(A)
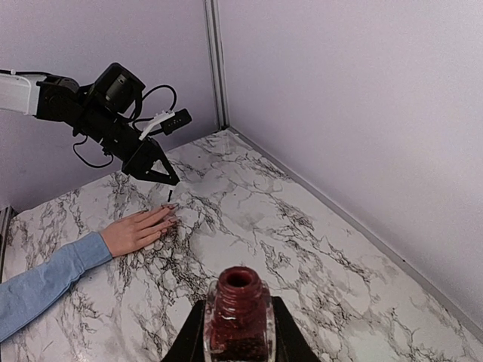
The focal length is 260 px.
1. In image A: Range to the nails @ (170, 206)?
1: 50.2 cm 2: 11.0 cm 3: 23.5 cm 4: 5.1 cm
1: 50.2 cm
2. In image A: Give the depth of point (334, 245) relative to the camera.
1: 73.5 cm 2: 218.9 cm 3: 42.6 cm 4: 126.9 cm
3: 42.6 cm
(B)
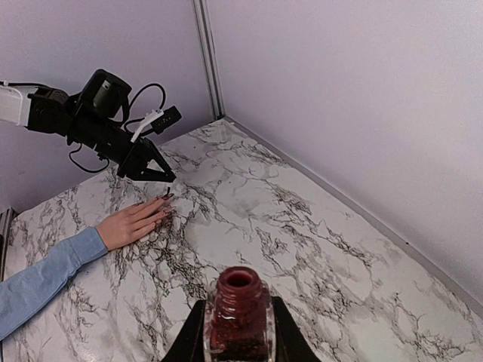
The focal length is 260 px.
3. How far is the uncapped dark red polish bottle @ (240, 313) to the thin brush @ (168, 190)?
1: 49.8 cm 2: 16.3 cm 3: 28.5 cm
1: 49.8 cm
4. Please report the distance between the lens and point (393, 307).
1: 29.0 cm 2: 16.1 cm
1: 29.0 cm
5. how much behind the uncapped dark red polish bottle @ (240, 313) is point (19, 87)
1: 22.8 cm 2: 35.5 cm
1: 22.8 cm
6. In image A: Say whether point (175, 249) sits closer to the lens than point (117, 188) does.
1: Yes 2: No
1: Yes
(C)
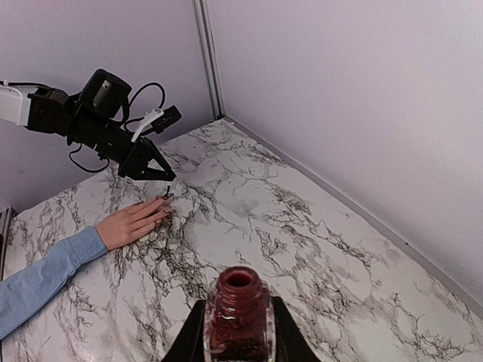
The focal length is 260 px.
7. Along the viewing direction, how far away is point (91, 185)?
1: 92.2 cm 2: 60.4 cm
2: 60.4 cm
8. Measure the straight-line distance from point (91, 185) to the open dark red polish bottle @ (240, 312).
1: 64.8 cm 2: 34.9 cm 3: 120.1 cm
1: 64.8 cm
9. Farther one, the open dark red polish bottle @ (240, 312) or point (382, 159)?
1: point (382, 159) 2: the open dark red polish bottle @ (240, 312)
1: point (382, 159)
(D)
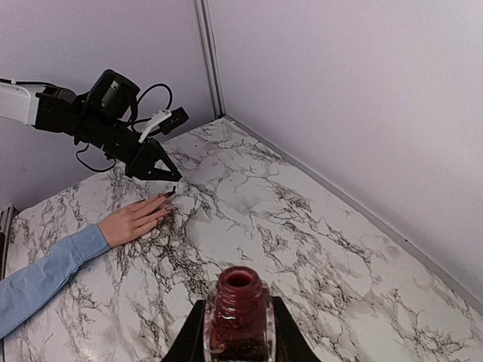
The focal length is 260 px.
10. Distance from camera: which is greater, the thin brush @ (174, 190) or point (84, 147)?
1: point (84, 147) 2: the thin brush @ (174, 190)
1: point (84, 147)
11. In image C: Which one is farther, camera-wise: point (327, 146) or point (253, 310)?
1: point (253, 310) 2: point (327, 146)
2: point (327, 146)
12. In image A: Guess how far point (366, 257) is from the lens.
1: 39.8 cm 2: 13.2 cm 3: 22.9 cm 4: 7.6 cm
1: 39.8 cm
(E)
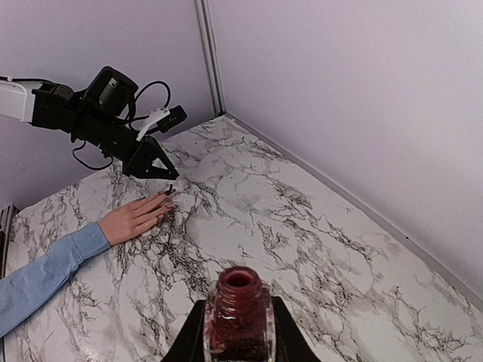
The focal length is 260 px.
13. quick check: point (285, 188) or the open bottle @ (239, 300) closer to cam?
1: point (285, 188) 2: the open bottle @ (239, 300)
2: the open bottle @ (239, 300)
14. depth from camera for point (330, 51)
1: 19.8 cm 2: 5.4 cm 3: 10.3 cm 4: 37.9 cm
4: 37.9 cm
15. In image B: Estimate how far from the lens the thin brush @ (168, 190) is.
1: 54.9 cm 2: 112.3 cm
1: 54.9 cm
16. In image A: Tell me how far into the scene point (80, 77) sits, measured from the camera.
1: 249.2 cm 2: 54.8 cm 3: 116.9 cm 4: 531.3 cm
2: 54.8 cm
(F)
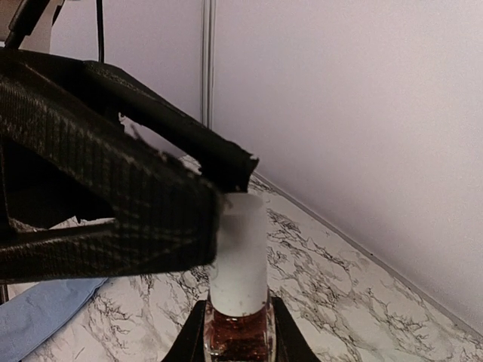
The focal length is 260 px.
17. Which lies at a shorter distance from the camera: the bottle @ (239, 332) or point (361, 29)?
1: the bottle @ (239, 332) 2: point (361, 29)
1: the bottle @ (239, 332)
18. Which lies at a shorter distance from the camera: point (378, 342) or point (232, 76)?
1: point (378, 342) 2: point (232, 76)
1: point (378, 342)
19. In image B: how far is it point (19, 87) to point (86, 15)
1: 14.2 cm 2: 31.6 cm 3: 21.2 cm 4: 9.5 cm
2: 31.6 cm
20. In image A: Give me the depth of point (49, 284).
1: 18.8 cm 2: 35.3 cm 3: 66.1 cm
2: 35.3 cm
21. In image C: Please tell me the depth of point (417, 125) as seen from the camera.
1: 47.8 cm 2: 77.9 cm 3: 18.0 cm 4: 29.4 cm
4: 29.4 cm
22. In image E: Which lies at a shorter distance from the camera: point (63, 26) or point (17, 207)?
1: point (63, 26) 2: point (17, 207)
1: point (63, 26)
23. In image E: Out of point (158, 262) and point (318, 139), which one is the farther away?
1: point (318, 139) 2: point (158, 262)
1: point (318, 139)
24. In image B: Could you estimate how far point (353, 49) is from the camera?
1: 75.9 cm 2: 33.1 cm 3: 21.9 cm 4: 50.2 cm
2: 33.1 cm
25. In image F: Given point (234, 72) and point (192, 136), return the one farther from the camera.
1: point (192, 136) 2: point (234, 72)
2: point (234, 72)
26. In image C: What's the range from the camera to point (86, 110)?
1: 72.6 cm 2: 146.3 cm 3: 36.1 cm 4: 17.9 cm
3: 36.1 cm
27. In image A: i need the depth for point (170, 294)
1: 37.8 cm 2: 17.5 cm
1: 37.8 cm
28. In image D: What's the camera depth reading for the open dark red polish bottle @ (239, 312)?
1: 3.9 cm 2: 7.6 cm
2: 7.6 cm
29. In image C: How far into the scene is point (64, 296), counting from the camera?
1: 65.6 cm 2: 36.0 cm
2: 36.0 cm
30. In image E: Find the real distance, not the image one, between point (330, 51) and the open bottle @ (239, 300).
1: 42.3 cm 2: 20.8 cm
1: 42.3 cm
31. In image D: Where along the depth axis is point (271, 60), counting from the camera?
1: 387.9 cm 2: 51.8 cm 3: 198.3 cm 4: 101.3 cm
2: 51.8 cm
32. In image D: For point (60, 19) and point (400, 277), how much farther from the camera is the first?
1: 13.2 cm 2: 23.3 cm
1: 13.2 cm
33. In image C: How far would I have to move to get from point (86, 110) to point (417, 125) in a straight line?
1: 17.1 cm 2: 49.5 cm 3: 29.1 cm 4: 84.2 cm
2: 49.5 cm
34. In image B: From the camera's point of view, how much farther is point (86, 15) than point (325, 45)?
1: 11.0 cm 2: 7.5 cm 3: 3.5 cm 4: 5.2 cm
1: 11.0 cm
